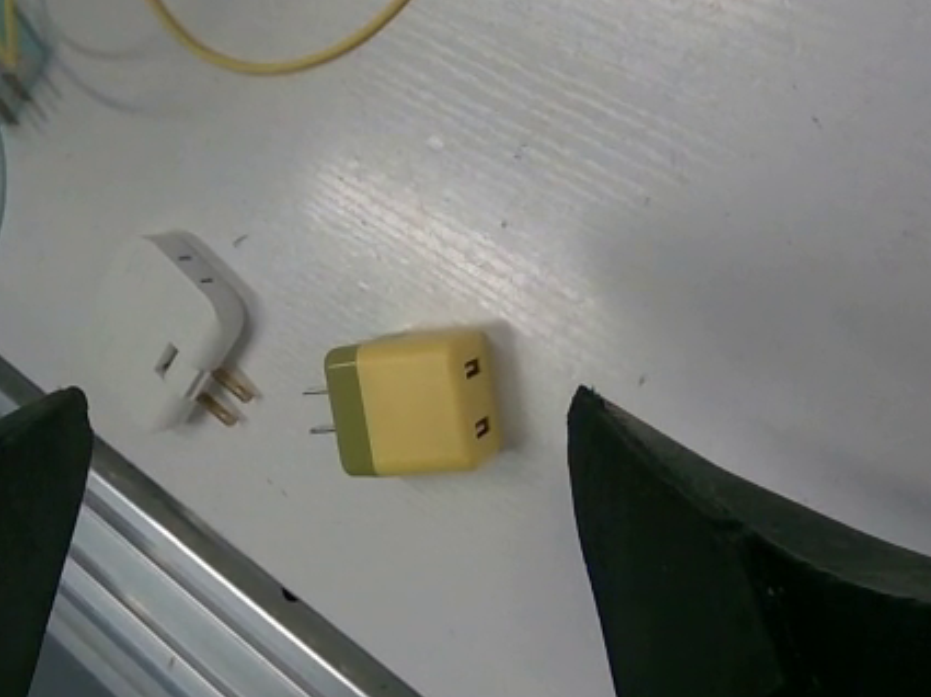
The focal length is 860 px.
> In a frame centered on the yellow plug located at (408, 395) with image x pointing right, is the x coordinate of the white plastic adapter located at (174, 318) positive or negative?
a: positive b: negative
b
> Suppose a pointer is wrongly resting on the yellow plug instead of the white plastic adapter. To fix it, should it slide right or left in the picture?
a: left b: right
a
